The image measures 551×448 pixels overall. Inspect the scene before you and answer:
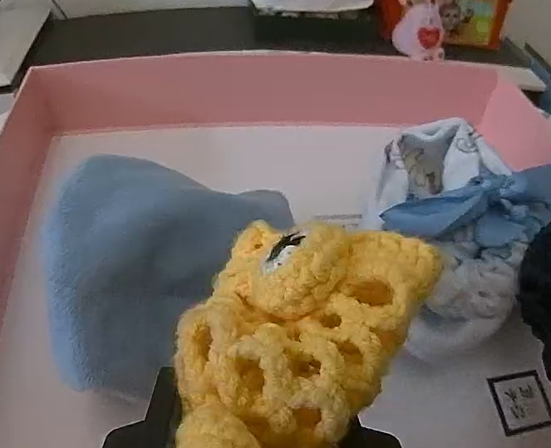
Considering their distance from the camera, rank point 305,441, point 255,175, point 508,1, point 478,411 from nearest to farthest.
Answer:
point 305,441 → point 478,411 → point 255,175 → point 508,1

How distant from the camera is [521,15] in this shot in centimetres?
152.7

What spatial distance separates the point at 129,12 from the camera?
1.394 m

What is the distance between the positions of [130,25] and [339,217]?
1.225m

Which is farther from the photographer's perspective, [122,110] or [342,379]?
[122,110]

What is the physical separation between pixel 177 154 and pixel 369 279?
0.881 ft

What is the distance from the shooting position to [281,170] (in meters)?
0.348

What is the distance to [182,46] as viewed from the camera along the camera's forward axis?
1238 millimetres

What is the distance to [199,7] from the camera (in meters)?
1.416

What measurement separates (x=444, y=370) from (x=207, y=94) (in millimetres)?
236

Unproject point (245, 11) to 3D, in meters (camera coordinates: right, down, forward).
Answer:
(-0.081, -0.600, 1.399)

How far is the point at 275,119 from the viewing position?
377mm

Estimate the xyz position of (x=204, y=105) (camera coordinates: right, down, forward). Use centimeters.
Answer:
(-4.9, -8.4, 36.4)

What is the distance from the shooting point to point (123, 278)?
0.217 m

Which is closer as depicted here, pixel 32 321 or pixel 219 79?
pixel 32 321

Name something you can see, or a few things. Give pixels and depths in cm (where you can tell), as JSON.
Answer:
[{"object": "blue ribbon", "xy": [463, 209]}, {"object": "light blue fleece cloth", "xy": [130, 275]}, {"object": "orange toy box", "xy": [446, 5], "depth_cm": 124.9}, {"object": "yellow crochet toy", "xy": [288, 342], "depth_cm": 9.8}]

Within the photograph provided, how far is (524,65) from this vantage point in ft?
4.399

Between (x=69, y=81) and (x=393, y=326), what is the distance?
1.019 ft
